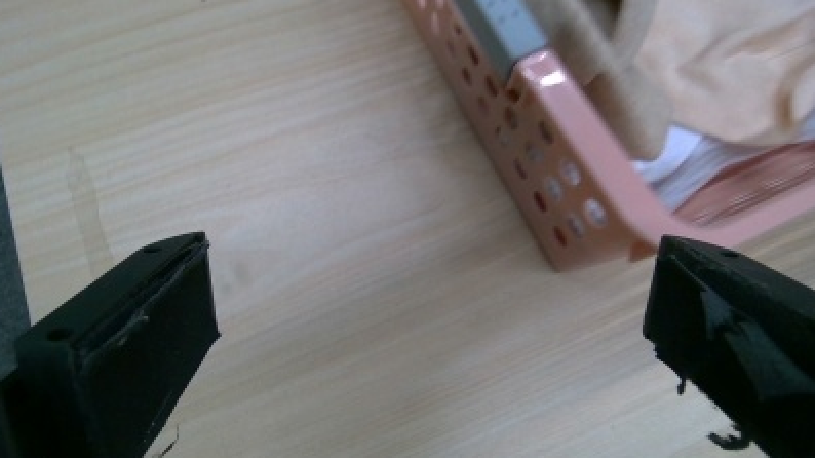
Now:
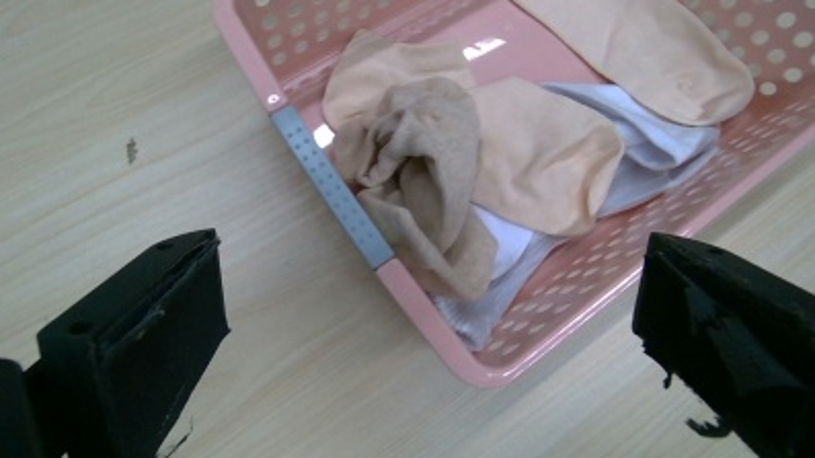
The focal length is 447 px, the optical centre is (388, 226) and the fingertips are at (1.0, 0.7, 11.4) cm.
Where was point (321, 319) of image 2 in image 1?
[398, 208]
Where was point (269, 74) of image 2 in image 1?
out of view
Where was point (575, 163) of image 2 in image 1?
[771, 58]
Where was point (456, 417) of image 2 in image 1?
[564, 368]
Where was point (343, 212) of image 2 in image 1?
out of view
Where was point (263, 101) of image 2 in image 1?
out of view
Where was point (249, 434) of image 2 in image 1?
[280, 332]
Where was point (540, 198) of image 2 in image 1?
[720, 89]
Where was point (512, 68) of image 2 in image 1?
out of view
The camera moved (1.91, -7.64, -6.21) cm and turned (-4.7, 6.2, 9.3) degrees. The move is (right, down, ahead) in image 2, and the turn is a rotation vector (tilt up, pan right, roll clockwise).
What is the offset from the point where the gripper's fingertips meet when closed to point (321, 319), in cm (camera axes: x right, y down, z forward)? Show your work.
Match in image 1: (398, 208)
Lens distortion: small
With the camera's turn undone = (398, 208) rotated by (4.7, -6.2, -9.3) degrees = (344, 174)
Shift in y = 174 - 319 = -145 px
Pixels from centre = 174 - 226 = -52 px
Depth = (focal length * move down - pixels from centre * move ahead) / shift = (447 * (-7.64) - (-52) * (-6.21)) / (-145) = (-3415.08 - 322.92) / (-145) = -3738 / (-145) = 25.8 cm
Right of the camera = (x - centre x) * depth / focal length = (321 - 388) * 25.8 / 447 = -3.9 cm
Down from the camera = (y - centre y) * depth / focal length = (319 - 226) * 25.8 / 447 = 5.4 cm
From the fingertips = (right, down, depth) - fingertips = (-3.9, 5.4, 25.8) - (1.0, 0.7, 11.4) = (-4.9, 4.7, 14.4) cm
If I closed now, would that point be between the fingertips? no
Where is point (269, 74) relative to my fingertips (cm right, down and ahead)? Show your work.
Match in image 1: out of view, so can't triangulate
Estimated depth ~ 19.2 cm
Right of the camera = (x - centre x) * depth / focal length = (269 - 388) * 19.2 / 447 = -5.1 cm
Down from the camera = (y - centre y) * depth / focal length = (74 - 226) * 19.2 / 447 = -6.5 cm
From the fingertips = (right, down, depth) - fingertips = (-5.1, -6.5, 19.2) - (1.0, 0.7, 11.4) = (-6.1, -7.2, 7.8) cm
If I closed now, would that point be between the fingertips? no
